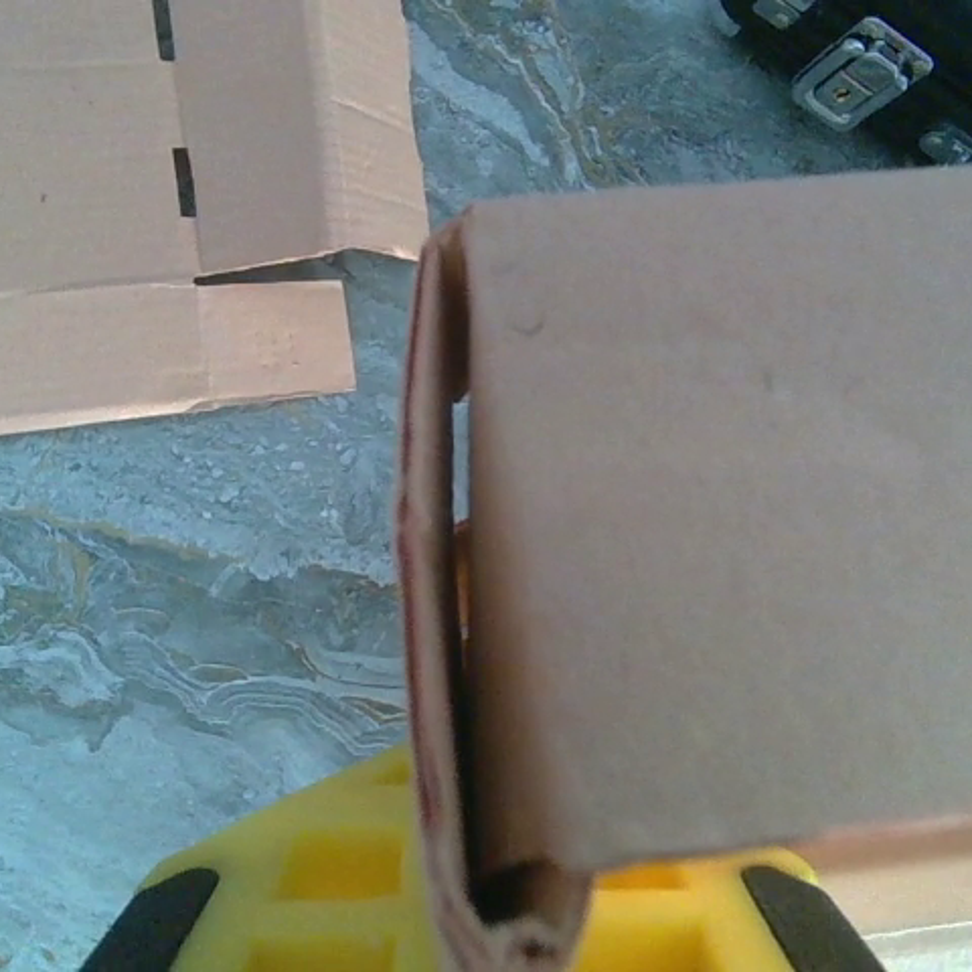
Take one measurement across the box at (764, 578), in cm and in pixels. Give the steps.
Actual size ≈ 4.5 cm
Edges: (737, 185), (782, 840)
Size in pixels = sqrt((782 - 737)^2 + (840 - 185)^2) = 657 px
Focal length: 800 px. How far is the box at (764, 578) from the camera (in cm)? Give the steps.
Depth = focal length * actual size / size in pixels = 800 * 4.5 / 657 = 5.5 cm
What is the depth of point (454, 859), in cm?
5.2
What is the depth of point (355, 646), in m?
0.254
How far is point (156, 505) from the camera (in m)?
0.243
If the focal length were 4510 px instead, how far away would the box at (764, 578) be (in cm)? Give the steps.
Depth = focal length * actual size / size in pixels = 4510 * 4.5 / 657 = 30.9 cm
